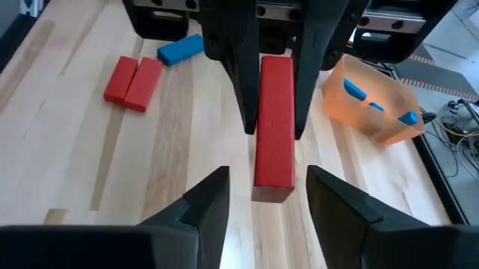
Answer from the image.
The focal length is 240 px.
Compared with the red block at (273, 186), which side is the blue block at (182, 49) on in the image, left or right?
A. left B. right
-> A
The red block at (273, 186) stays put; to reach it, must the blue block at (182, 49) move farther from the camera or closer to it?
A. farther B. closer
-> B
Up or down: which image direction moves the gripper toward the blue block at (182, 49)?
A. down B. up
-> B
